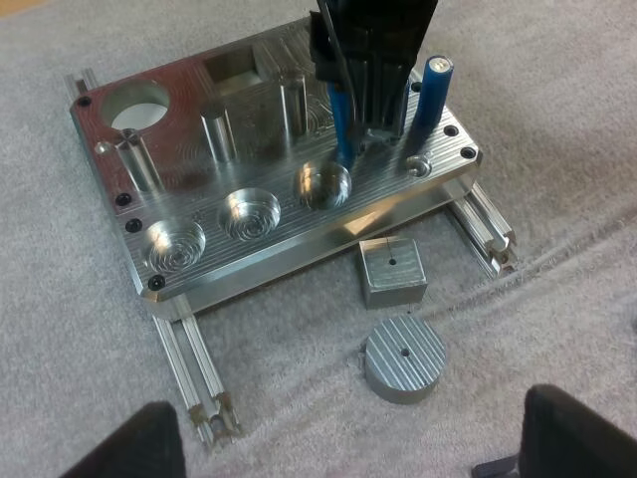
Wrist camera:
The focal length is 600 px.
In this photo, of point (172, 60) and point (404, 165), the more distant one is point (172, 60).
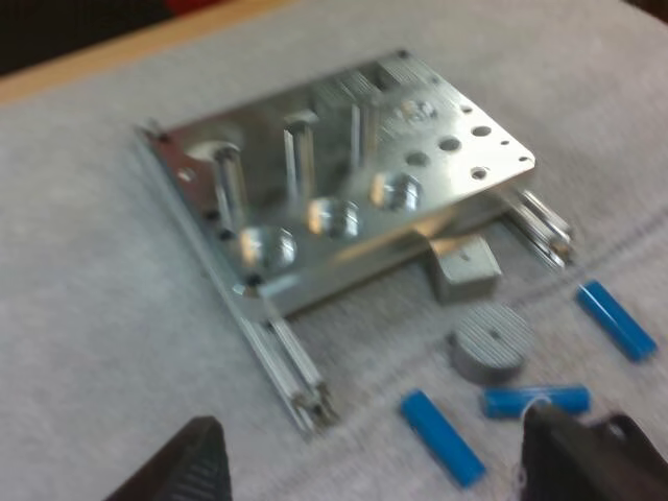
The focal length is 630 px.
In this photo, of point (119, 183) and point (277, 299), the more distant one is point (119, 183).
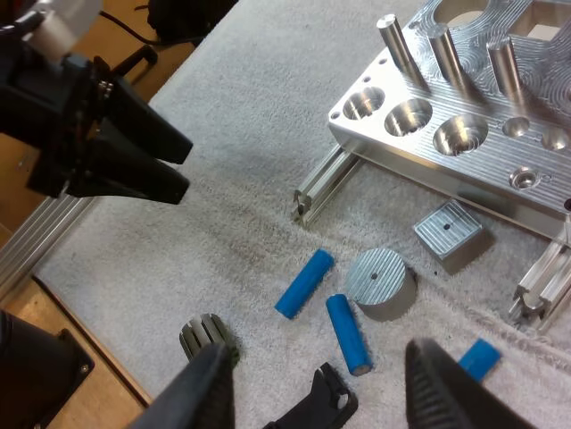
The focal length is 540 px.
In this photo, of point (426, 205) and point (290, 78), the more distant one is point (290, 78).
